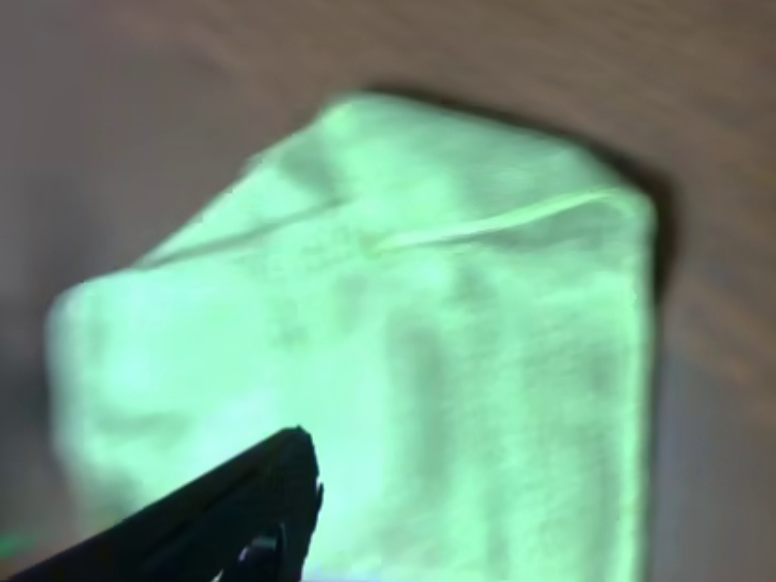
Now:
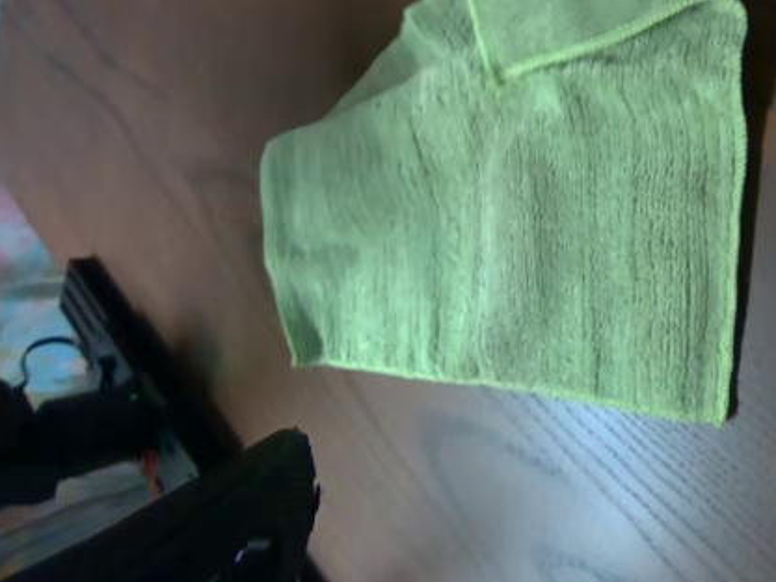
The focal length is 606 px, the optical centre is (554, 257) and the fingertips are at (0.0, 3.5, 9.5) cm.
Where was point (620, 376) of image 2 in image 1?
[519, 564]
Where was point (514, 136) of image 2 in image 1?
[395, 307]
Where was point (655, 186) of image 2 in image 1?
[554, 369]
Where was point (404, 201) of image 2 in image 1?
[260, 367]
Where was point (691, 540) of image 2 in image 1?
out of view
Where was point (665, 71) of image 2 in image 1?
[563, 258]
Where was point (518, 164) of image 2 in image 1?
[400, 337]
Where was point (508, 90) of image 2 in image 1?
[389, 259]
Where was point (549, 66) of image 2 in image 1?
[436, 242]
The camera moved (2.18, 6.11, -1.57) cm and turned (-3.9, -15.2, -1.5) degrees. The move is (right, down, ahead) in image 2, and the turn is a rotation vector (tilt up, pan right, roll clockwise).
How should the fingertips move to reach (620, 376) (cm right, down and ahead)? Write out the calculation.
Match in image 1: (519, 564)
Lens distortion: small
Corrected for the turn = (519, 564) rotated by (3.9, 15.2, 1.5) degrees = (673, 520)
Parallax in y = 520 - 376 = 144 px
Pixels from centre = 520 - 257 = 263 px
Depth = (focal length · move down - pixels from centre · move ahead) / parallax = (606 · 6.11 - 263 · (-1.57)) / 144 = (3702.66 - (-412.91)) / 144 = 4115.57 / 144 = 28.6 cm
Right of the camera = (x - centre x) · depth / focal length = (620 - 554) · 28.6 / 606 = 3.1 cm
Down from the camera = (y - centre y) · depth / focal length = (376 - 257) · 28.6 / 606 = 5.6 cm
Offset = (right, down, depth) - fingertips = (3.1, 5.6, 28.6) - (0.0, 3.5, 9.5) = (3.1, 2.1, 19.1) cm
If I closed now, would that point be between the fingertips? no
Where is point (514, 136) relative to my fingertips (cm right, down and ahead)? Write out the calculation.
Match in image 1: (395, 307)
Lens distortion: small
Corrected for the turn = (395, 307) rotated by (3.9, 15.2, 1.5) degrees = (559, 262)
Parallax in y = 262 - 136 = 126 px
Pixels from centre = 262 - 257 = 5 px
Depth = (focal length · move down - pixels from centre · move ahead) / parallax = (606 · 6.11 - 5 · (-1.57)) / 126 = (3702.66 - (-7.85)) / 126 = 3710.51 / 126 = 29.4 cm
Right of the camera = (x - centre x) · depth / focal length = (514 - 554) · 29.4 / 606 = -1.9 cm
Down from the camera = (y - centre y) · depth / focal length = (136 - 257) · 29.4 / 606 = -5.9 cm
Offset = (right, down, depth) - fingertips = (-1.9, -5.9, 29.4) - (0.0, 3.5, 9.5) = (-1.9, -9.4, 19.9) cm
If I closed now, would that point be between the fingertips? no
